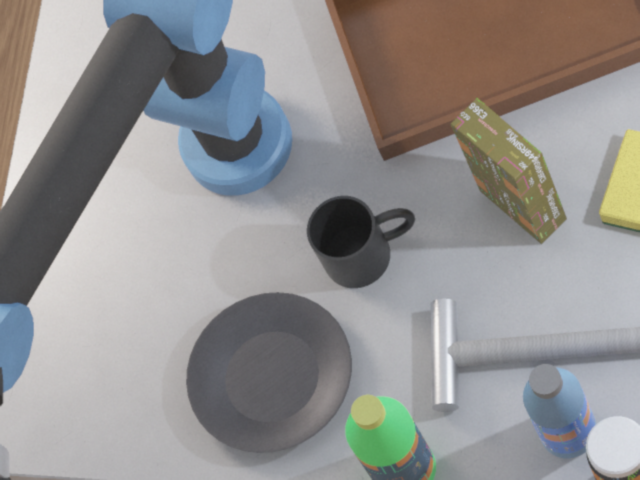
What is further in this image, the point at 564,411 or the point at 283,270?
the point at 283,270

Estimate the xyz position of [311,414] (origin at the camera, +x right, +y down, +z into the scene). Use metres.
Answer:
(-0.008, 0.173, 2.892)

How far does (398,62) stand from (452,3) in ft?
0.280

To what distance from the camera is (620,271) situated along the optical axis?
288.8 cm

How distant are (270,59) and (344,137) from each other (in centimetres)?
12.8

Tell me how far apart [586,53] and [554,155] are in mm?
116

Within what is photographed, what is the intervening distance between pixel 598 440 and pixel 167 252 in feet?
1.804

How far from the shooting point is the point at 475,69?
9.871 feet

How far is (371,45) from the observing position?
304.8 cm

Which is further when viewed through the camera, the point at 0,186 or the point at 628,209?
the point at 0,186

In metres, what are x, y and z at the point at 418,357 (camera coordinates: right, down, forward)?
(0.098, 0.117, 2.901)

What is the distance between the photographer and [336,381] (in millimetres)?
2896

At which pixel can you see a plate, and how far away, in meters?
(269,372), 2.927 meters

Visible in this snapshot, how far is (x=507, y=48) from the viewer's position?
9.875 feet

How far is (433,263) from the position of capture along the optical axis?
293.7 centimetres

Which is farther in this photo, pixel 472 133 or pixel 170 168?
pixel 170 168

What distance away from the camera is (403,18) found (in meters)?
3.052

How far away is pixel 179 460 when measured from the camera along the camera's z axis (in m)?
2.917
